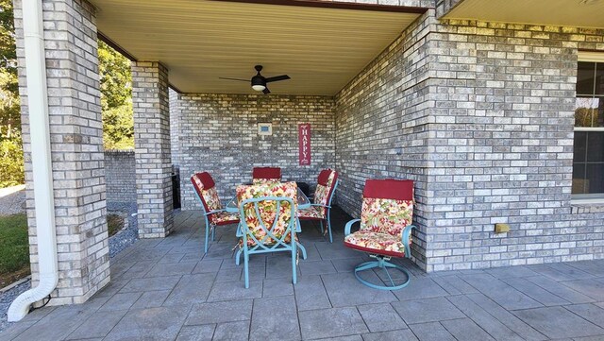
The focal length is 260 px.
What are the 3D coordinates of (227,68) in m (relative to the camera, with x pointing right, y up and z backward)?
(-1.22, 1.68, -4.20)

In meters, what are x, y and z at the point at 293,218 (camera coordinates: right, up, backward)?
(-0.09, -0.46, -2.42)

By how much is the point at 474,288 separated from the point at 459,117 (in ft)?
5.43

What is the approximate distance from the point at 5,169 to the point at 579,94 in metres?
13.9

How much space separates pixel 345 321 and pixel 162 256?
8.04 feet

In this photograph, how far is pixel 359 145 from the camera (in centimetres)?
464

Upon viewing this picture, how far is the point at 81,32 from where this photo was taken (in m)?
2.31

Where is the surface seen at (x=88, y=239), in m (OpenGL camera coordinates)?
(-1.92, -0.62, -2.30)

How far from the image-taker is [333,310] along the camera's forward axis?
2031 millimetres

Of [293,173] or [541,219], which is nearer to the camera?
[541,219]

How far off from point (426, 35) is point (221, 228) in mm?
4053

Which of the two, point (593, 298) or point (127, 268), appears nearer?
point (593, 298)

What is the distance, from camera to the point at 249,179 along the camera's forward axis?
610cm

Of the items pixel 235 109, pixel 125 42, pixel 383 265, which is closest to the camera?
pixel 383 265

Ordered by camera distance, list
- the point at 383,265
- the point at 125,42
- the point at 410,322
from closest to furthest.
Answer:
the point at 410,322
the point at 383,265
the point at 125,42

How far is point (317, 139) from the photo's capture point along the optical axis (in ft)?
20.5

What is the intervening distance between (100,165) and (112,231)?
2769 millimetres

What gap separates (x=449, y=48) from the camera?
258cm

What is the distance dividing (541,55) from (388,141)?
5.80ft

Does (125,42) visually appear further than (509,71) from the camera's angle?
Yes

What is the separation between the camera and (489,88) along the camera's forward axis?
8.73 feet

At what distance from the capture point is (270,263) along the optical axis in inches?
117

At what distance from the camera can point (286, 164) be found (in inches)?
243
